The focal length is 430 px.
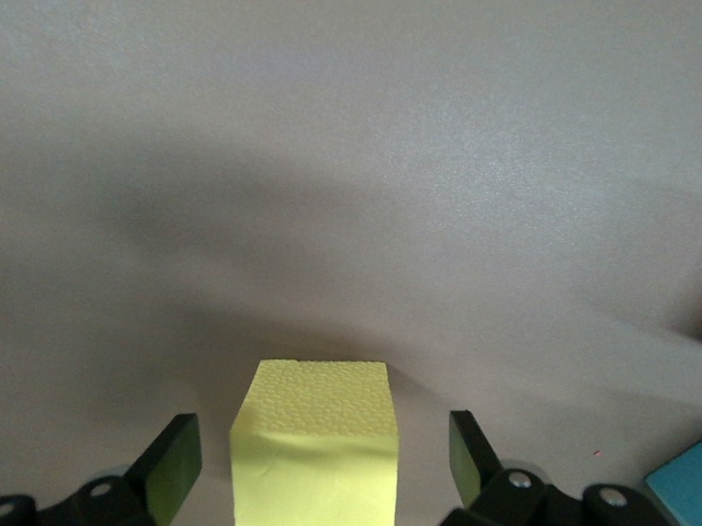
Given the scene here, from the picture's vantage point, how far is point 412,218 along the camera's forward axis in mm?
191

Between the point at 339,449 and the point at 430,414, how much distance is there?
0.08 metres

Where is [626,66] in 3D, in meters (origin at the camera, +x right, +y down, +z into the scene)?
(0.117, -0.085, 0.180)

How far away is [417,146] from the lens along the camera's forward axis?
0.18 m

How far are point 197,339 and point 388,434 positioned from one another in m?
0.10

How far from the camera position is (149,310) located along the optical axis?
197 mm

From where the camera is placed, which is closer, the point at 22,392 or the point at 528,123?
the point at 528,123

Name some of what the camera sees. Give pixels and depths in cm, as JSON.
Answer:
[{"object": "loose yellow block", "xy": [316, 438], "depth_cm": 14.7}]

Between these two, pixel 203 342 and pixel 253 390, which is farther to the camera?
pixel 203 342

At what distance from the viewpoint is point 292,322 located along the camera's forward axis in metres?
0.20

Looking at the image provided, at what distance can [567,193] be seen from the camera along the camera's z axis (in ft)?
0.62

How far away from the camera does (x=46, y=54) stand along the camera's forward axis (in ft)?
0.57

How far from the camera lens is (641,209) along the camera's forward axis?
0.19 metres

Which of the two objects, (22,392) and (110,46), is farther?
(22,392)

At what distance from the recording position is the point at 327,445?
0.481 feet

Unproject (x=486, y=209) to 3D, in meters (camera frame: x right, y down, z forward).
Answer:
(0.060, -0.025, 0.191)

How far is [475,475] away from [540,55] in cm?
16.6

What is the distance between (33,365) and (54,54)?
0.14m
